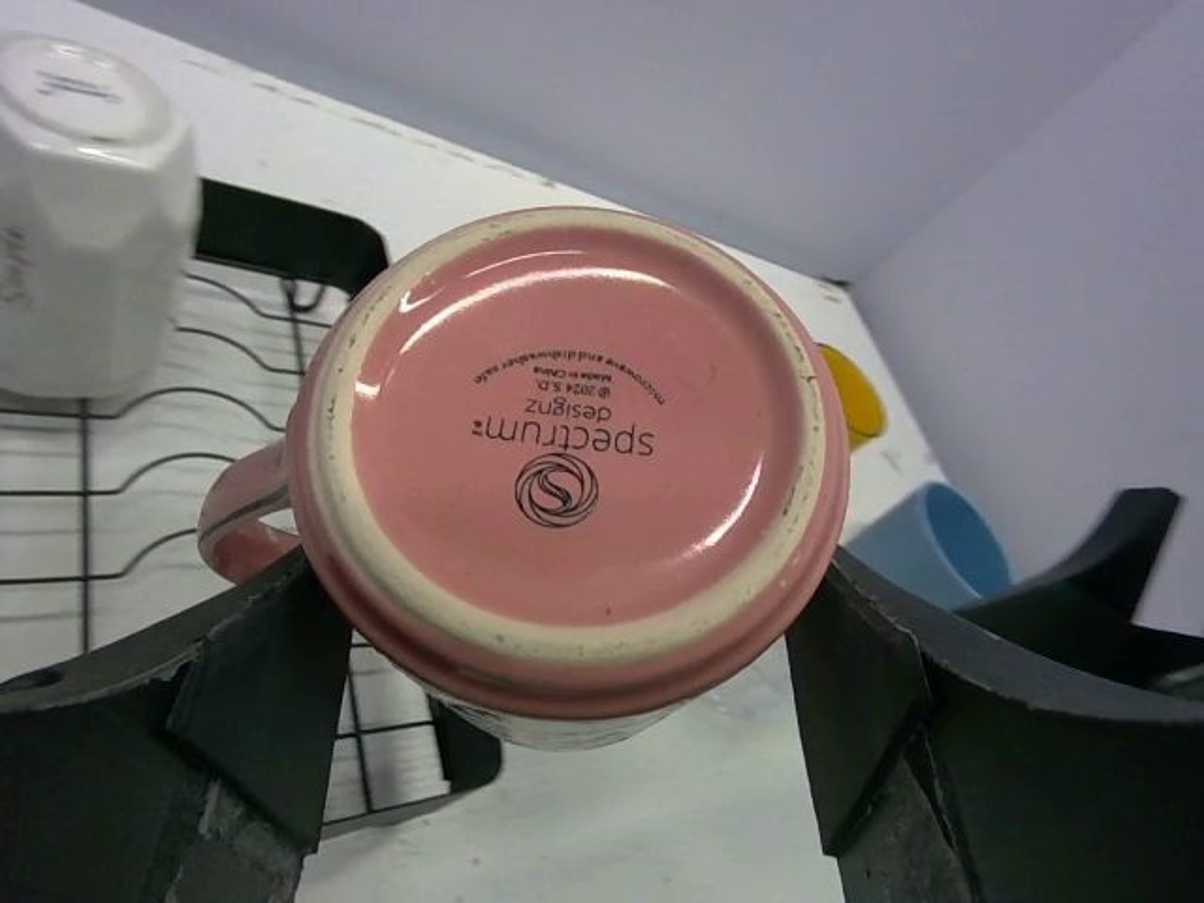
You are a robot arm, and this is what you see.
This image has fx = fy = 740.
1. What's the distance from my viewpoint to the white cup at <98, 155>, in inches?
Maybe 8.8 in.
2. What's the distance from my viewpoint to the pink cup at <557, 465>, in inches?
Maybe 4.2 in.
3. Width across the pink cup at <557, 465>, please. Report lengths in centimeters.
7.9 cm wide.
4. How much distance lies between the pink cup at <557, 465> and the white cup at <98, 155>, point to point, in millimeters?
Roughly 215 mm in a straight line.
